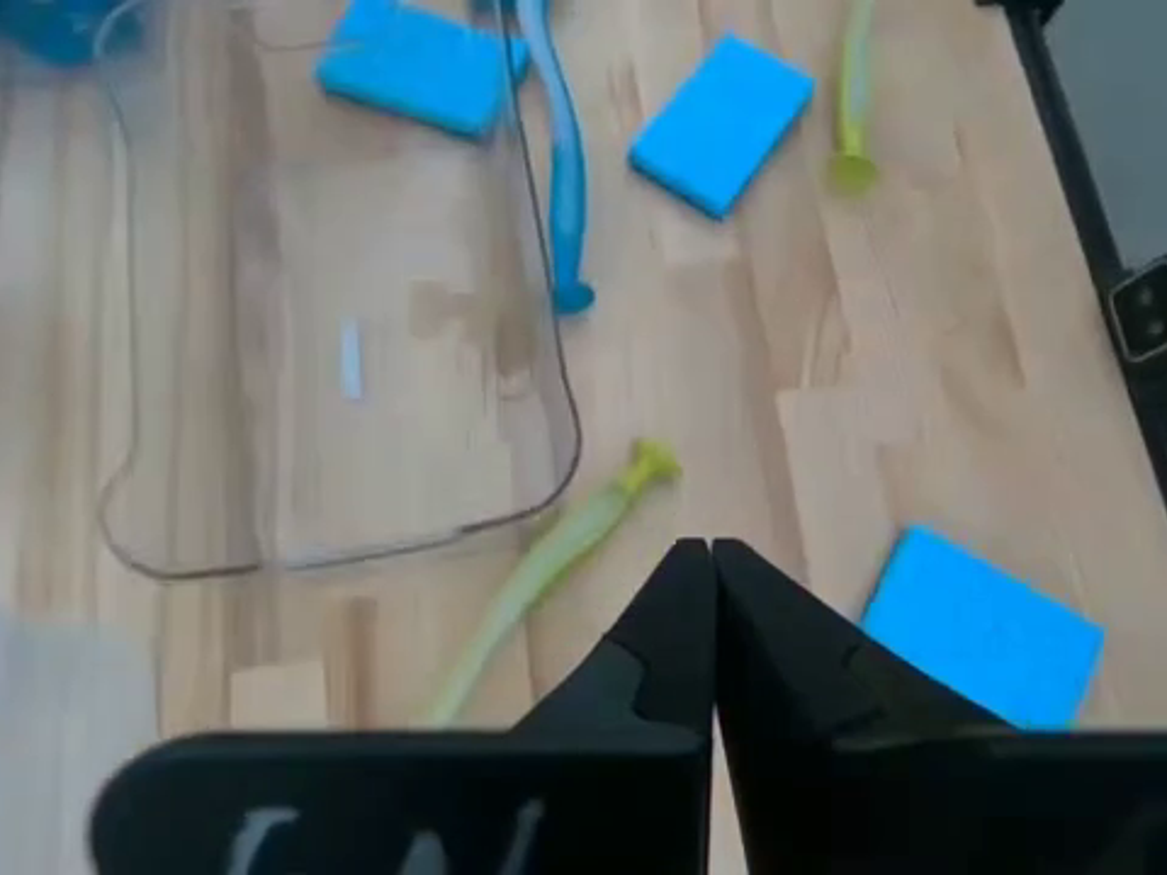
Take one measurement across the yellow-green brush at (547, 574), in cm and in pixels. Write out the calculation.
True size: about 15.2 cm
Opposite edges: (438, 693), (663, 448)
Size in pixels = sqrt((663 - 438)^2 + (693 - 448)^2) = 333 px
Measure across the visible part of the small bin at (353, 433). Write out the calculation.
True size: about 21.5 cm
Opposite edges: (128, 289), (547, 287)
Size in pixels = sqrt((547 - 128)^2 + (289 - 287)^2) = 419 px
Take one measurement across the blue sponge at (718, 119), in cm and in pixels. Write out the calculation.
True size: about 6.3 cm
Opposite edges: (680, 90), (767, 156)
Size in pixels = sqrt((767 - 680)^2 + (156 - 90)^2) = 109 px
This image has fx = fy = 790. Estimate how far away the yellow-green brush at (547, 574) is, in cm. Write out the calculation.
Distance = focal length * true size / size in pixels = 790 * 15.2 / 333 = 36.1 cm
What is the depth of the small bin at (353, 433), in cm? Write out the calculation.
Distance = focal length * true size / size in pixels = 790 * 21.5 / 419 = 40.5 cm
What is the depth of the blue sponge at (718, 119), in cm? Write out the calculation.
Distance = focal length * true size / size in pixels = 790 * 6.3 / 109 = 45.7 cm
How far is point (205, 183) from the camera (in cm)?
42.2
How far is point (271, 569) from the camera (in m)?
0.37
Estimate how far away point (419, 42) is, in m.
0.44
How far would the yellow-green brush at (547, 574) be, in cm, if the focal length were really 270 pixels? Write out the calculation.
Distance = focal length * true size / size in pixels = 270 * 15.2 / 333 = 12.3 cm
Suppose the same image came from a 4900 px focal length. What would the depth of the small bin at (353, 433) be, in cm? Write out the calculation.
Distance = focal length * true size / size in pixels = 4900 * 21.5 / 419 = 251.4 cm
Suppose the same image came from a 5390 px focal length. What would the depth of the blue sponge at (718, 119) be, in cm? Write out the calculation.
Distance = focal length * true size / size in pixels = 5390 * 6.3 / 109 = 311.5 cm
